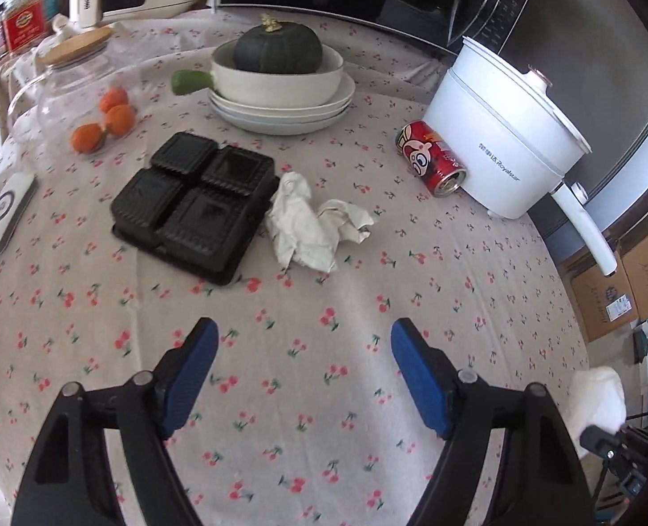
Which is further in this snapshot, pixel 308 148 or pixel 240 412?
pixel 308 148

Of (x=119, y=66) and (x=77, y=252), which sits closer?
(x=77, y=252)

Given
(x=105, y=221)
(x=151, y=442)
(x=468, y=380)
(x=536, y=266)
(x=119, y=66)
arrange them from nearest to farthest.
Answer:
(x=151, y=442)
(x=468, y=380)
(x=105, y=221)
(x=119, y=66)
(x=536, y=266)

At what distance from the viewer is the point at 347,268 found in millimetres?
215

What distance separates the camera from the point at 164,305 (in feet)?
0.551

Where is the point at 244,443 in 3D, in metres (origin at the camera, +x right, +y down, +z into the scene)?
(-0.049, 0.118, 0.143)

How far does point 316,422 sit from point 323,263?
111mm

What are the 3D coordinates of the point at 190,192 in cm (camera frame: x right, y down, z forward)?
(-9.5, -5.0, 17.4)

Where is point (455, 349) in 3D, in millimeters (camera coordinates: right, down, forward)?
(112, 74, 206)

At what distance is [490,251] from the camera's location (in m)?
0.285

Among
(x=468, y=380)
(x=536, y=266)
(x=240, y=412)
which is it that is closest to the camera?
(x=468, y=380)

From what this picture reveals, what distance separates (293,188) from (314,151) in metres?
0.103

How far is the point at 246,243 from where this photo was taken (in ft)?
0.643

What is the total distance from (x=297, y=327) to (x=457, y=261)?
0.575 feet

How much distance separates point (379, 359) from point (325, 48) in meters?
0.342

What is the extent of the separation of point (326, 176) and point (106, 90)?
1.039 ft

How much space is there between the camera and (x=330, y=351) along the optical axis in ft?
0.623

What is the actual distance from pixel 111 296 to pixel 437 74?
572 mm

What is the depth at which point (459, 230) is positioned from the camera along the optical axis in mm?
283

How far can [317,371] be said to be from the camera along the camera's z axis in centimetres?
18.0

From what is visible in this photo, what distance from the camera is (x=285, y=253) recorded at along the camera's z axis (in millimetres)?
196

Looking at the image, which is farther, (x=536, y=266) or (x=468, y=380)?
(x=536, y=266)

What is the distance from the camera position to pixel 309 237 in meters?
0.179
